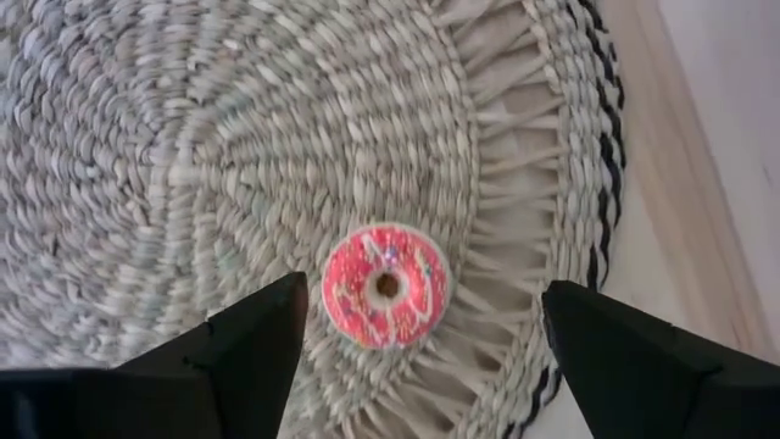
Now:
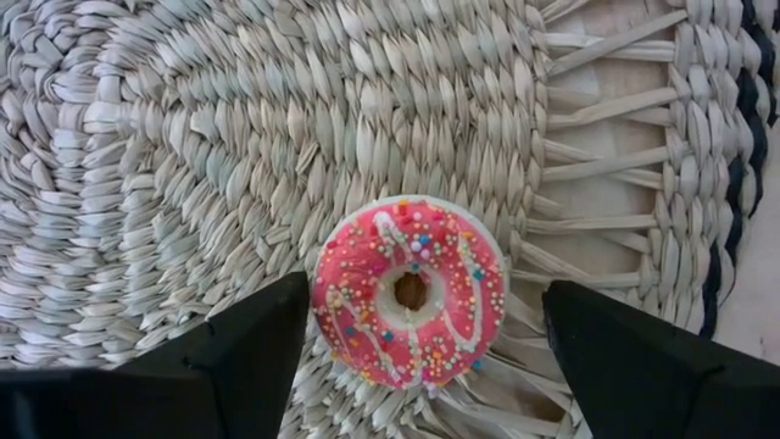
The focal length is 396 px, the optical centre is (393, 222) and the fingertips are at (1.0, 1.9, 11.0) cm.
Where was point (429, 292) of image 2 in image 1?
[400, 284]
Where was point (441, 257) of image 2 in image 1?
[404, 262]
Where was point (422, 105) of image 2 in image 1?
[396, 161]
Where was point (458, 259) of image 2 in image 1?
[415, 262]
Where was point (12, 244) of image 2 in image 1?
[118, 263]
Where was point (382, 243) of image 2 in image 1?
[366, 254]
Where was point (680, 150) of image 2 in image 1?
[566, 186]
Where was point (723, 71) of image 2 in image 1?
[590, 135]
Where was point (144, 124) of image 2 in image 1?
[209, 179]
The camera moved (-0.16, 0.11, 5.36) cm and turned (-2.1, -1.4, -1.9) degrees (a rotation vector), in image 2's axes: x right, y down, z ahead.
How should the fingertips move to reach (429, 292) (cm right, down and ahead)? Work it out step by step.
Match in image 1: (400, 284)
Lens distortion: small
Without the rotation = (400, 284) rotated by (2.1, 1.4, 1.9) degrees = (408, 270)
Parallax in y = 270 - 292 = -22 px
Pixels from centre = 270 - 222 = 48 px
Depth = (focal length * move down - pixels from centre * move ahead) / parallax = (396 * 0.11 - 48 * 5.36) / (-22) = (43.56 - 257.28) / (-22) = -213.72 / (-22) = 9.7 cm
Right of the camera = (x - centre x) * depth / focal length = (429 - 393) * 9.7 / 396 = 0.9 cm
Down from the camera = (y - centre y) * depth / focal length = (292 - 222) * 9.7 / 396 = 1.7 cm
Offset = (right, down, depth) - fingertips = (0.9, 1.7, 9.7) - (1.0, 1.9, 11.0) = (-0.1, -0.2, -1.3) cm
Between the fingers? yes
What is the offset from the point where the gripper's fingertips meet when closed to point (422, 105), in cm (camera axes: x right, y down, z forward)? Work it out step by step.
Match in image 1: (396, 161)
Lens distortion: small
Without the rotation = (396, 161) rotated by (2.1, 1.4, 1.9) degrees = (408, 146)
Parallax in y = 146 - 105 = 41 px
Pixels from centre = 146 - 222 = -76 px
Depth = (focal length * move down - pixels from centre * move ahead) / parallax = (396 * 0.11 - (-76) * 5.36) / 41 = (43.56 - (-407.36)) / 41 = 450.92 / 41 = 11.0 cm
Right of the camera = (x - centre x) * depth / focal length = (422 - 393) * 11.0 / 396 = 0.8 cm
Down from the camera = (y - centre y) * depth / focal length = (105 - 222) * 11.0 / 396 = -3.2 cm
Offset = (right, down, depth) - fingertips = (0.8, -3.2, 11.0) - (1.0, 1.9, 11.0) = (-0.2, -5.1, 0.0) cm
Between the fingers? no
